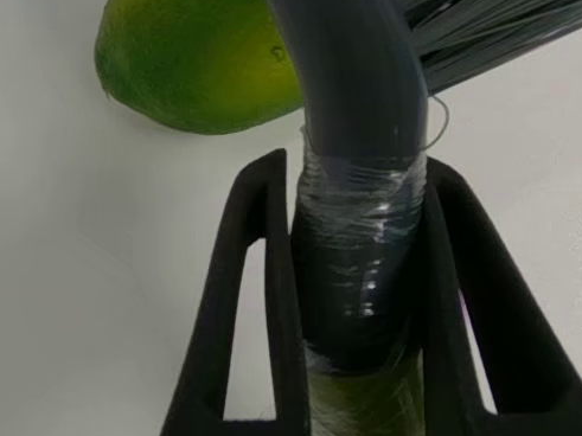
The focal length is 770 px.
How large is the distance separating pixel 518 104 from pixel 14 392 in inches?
7.67

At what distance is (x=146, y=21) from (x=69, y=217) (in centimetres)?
8.7

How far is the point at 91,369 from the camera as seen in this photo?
25.7cm

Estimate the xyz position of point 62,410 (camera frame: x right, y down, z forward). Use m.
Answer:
(-0.077, 0.065, 0.257)

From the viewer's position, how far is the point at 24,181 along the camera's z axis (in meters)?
0.27

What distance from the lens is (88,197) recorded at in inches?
10.33

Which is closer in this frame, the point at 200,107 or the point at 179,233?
the point at 200,107

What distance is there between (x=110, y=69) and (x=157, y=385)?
0.10 m

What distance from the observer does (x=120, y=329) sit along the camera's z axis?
0.26 m

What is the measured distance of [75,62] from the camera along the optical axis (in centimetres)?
26.7

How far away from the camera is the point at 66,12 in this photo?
0.883 ft

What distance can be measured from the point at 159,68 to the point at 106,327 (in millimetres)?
97

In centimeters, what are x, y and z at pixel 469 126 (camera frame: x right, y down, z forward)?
(6.0, -3.1, 25.4)

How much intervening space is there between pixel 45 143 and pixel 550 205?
0.565ft

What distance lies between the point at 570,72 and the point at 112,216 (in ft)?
0.53

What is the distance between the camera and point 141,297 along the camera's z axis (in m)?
0.26

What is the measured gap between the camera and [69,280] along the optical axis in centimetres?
26.0

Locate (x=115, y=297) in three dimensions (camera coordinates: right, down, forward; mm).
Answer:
(-59, 27, 259)

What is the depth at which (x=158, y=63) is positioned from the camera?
0.20 metres
